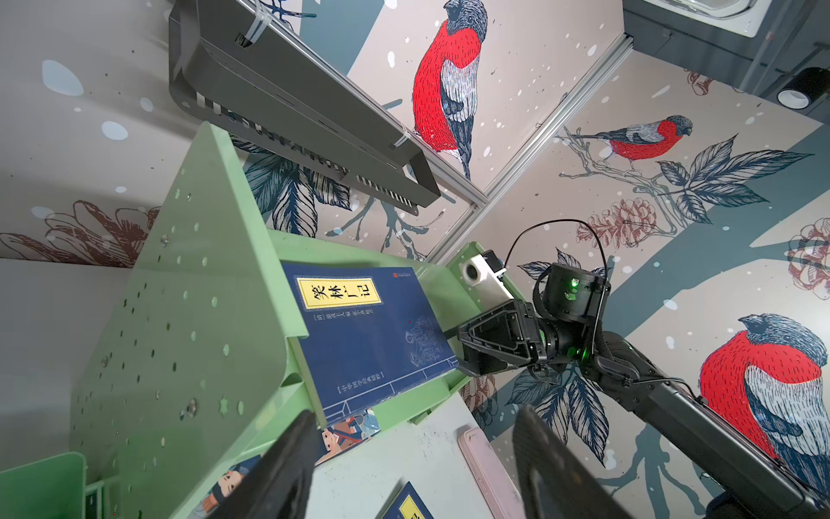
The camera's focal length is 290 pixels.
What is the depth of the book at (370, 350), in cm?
26.3
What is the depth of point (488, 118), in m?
0.73
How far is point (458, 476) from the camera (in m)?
0.63
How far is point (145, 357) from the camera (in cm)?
21.7
